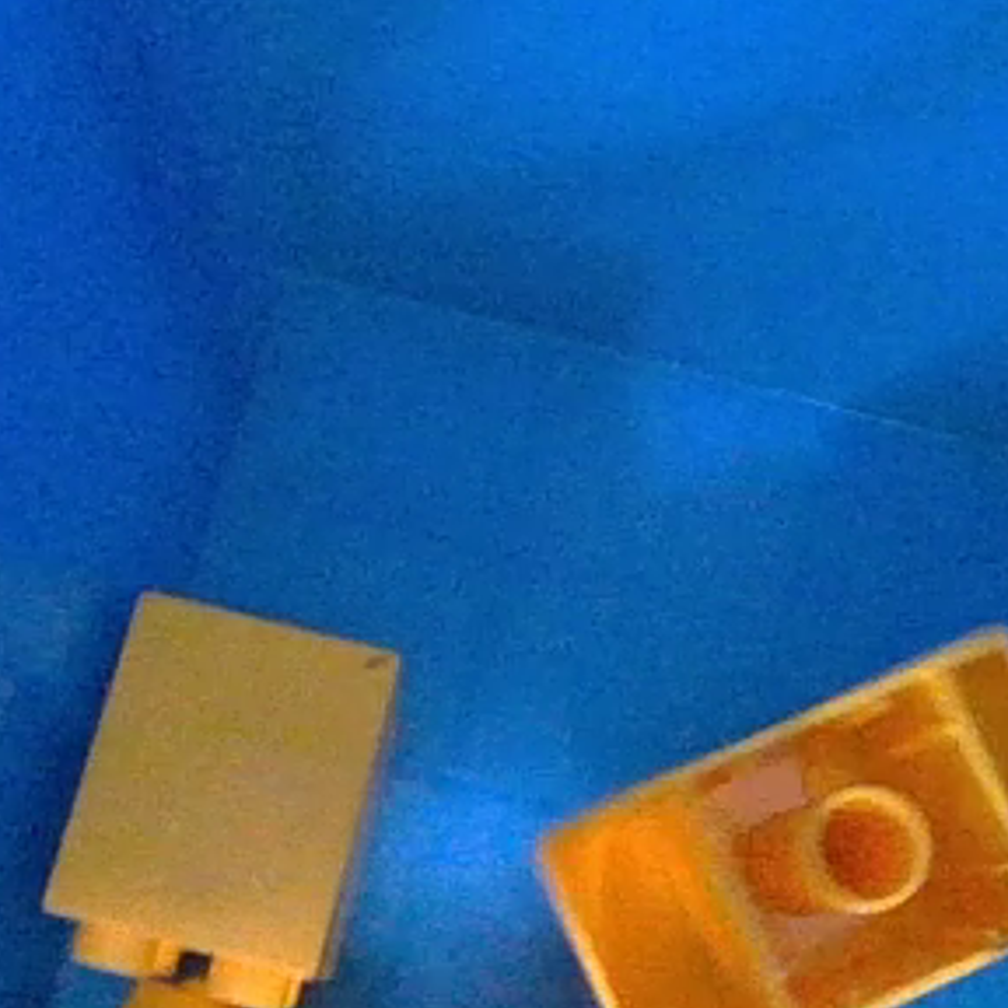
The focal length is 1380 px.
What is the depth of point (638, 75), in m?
0.15
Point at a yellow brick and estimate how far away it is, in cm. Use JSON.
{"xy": [222, 806], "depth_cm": 15.4}
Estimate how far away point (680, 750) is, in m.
0.19
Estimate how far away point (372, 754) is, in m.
0.16
